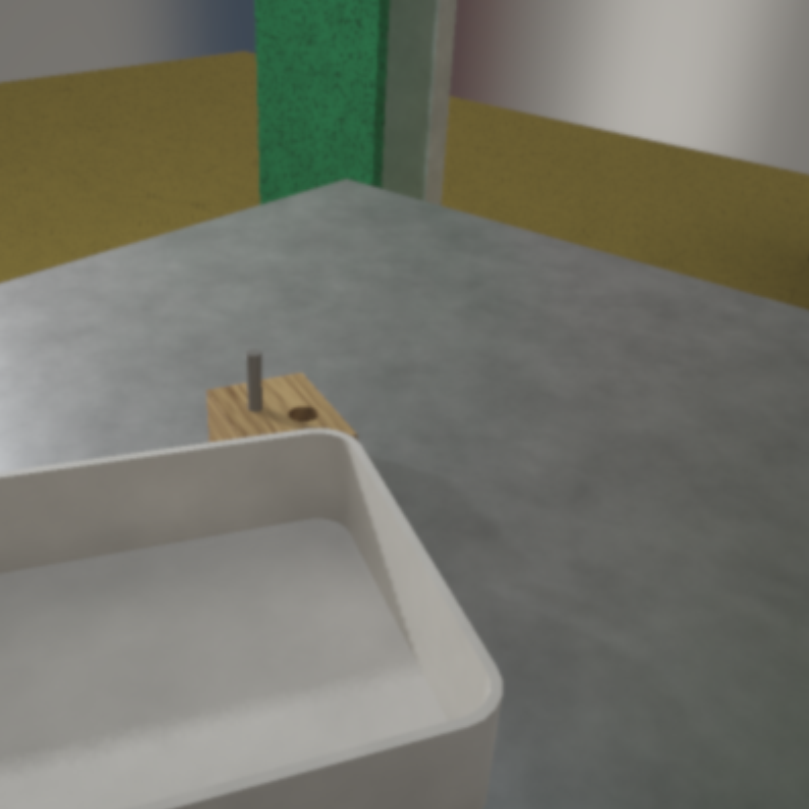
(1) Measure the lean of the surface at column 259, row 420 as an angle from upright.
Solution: 89 degrees
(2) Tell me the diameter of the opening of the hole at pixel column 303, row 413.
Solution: 0.02 meters
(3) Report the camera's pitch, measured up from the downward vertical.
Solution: 61 degrees
